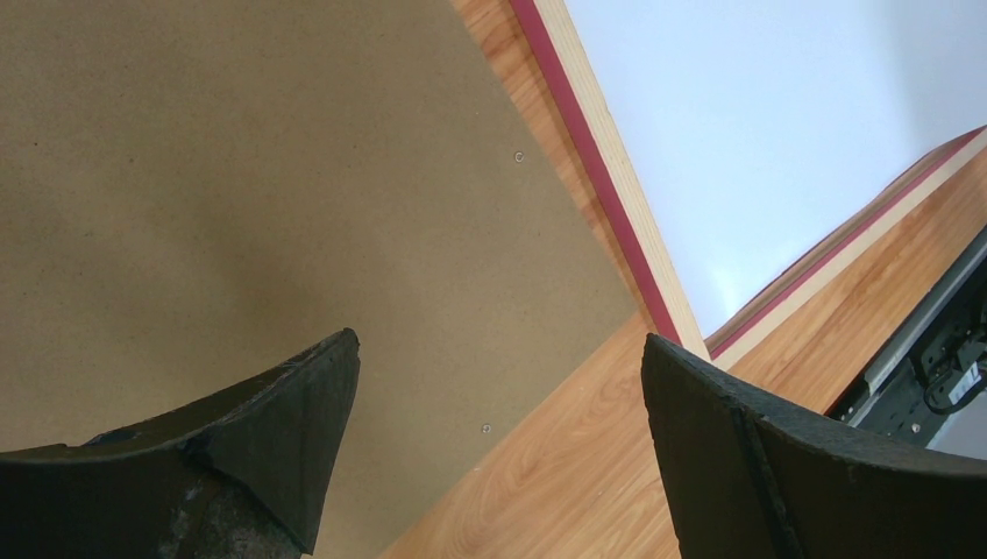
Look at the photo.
<question>How far must you still advance to be level with the brown backing board near (269,191) (centimetres)? Reply in plain English.</question>
<answer>The brown backing board near (269,191) is 8.2 cm ahead.</answer>
<question>In 3D, how far are the fingertips from the white sheet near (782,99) (centimetres)? Reply in plain English.</question>
<answer>Looks like 27.5 cm.</answer>
<question>right shift needed to reach the brown backing board near (269,191)? Write 1 for yes and 0 for no.</question>
<answer>0</answer>
